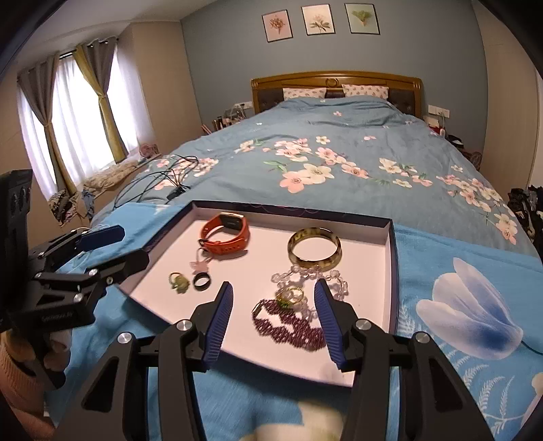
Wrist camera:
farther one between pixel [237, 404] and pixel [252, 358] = pixel [252, 358]
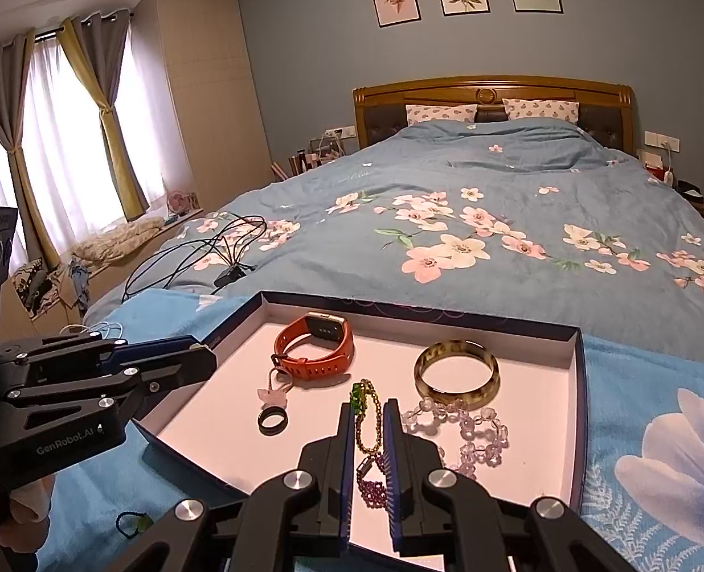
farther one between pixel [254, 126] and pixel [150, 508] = pixel [254, 126]
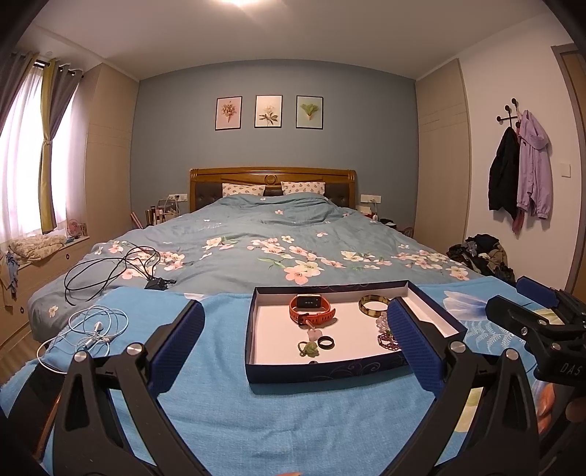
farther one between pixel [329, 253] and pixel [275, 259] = pixel [329, 253]
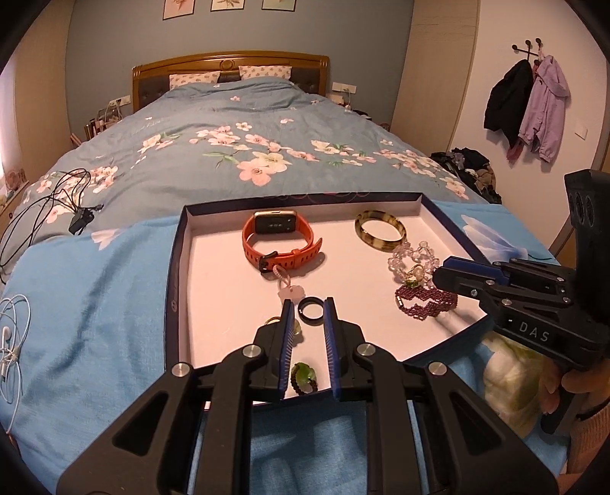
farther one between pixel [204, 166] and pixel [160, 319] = pixel [204, 166]
